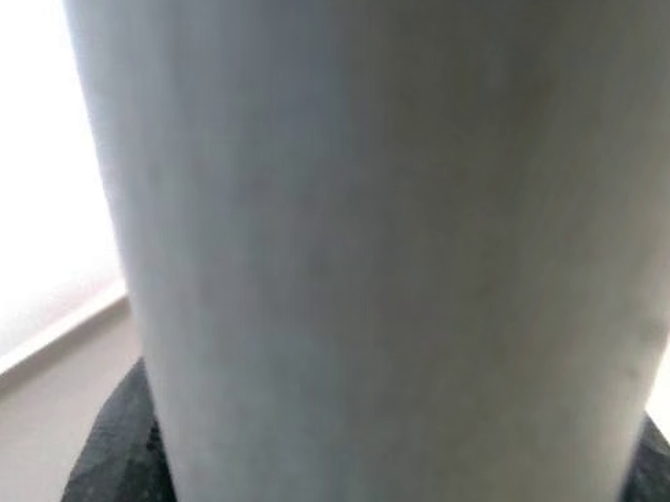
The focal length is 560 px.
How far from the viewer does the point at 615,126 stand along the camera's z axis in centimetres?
4.4

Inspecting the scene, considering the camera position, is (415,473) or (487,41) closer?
(487,41)

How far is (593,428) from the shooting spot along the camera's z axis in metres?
0.063

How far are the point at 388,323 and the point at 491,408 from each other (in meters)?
0.015

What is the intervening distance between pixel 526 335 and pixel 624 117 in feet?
0.068

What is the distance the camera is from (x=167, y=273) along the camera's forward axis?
55 mm

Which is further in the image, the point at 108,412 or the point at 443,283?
the point at 108,412

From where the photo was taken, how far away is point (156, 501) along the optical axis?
0.063m

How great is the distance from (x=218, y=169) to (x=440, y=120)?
0.061ft

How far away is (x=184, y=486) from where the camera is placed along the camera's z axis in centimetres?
6.7

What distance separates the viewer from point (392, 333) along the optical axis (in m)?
0.051

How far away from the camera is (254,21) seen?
0.131 ft

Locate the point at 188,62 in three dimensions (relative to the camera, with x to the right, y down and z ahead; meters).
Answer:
(-0.012, -0.015, 0.042)

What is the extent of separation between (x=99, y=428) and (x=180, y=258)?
0.029 metres

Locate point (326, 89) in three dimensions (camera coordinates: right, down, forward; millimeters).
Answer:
(-1, -12, 41)

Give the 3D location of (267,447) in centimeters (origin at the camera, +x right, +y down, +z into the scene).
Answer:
(-0.7, 2.1, 6.1)

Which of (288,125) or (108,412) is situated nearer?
(288,125)

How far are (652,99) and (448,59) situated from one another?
1.8 centimetres

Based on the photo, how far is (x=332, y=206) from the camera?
0.046 m

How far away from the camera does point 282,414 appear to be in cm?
5.8
